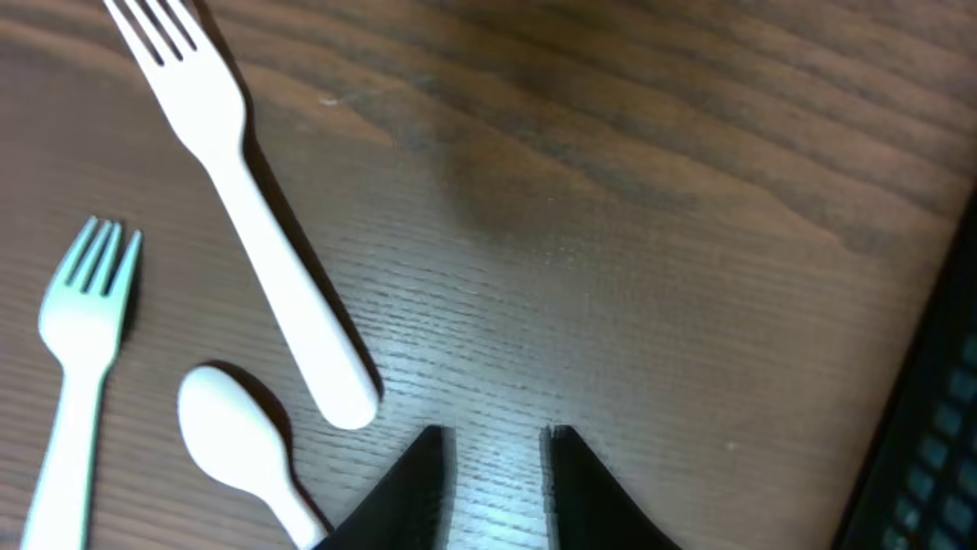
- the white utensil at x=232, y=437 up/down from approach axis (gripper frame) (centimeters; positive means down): 7
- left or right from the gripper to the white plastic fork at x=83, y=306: left
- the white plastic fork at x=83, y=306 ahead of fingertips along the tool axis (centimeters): 8
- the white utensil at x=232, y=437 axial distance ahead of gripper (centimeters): 7
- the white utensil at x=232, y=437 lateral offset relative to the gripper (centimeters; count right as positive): -10
